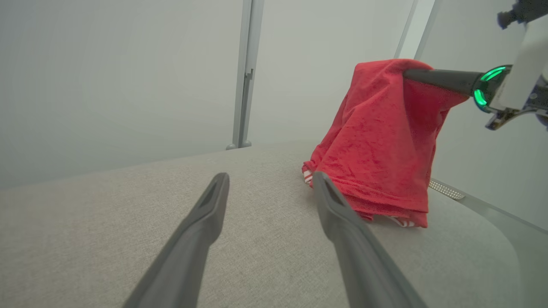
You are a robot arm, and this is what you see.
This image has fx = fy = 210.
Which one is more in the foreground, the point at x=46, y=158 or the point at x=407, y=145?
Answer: point at x=407, y=145
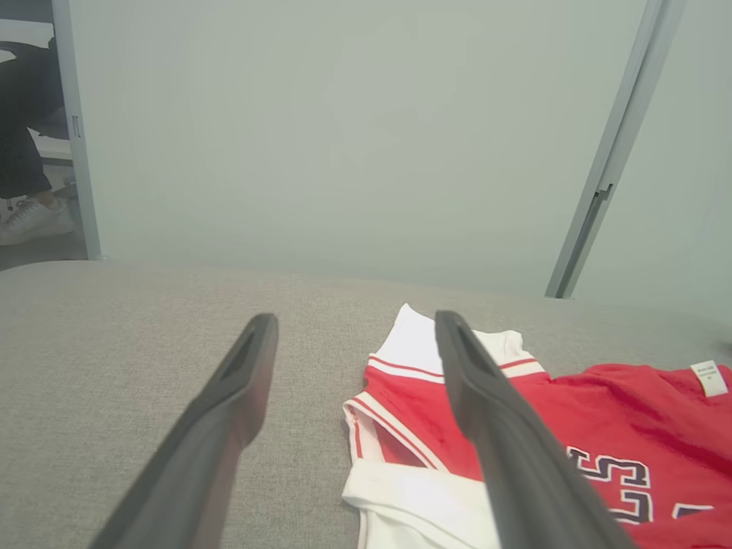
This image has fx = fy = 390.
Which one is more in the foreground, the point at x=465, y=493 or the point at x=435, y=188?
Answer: point at x=465, y=493
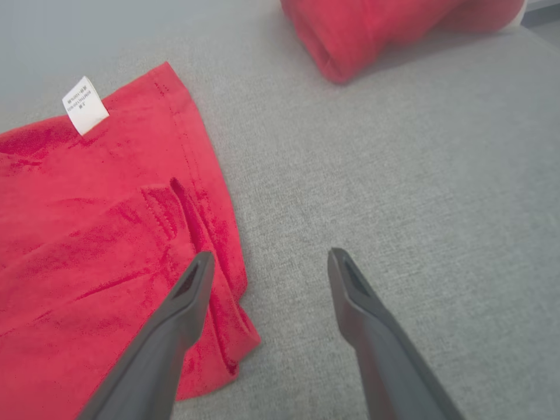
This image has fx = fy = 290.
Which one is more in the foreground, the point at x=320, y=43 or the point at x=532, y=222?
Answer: point at x=532, y=222
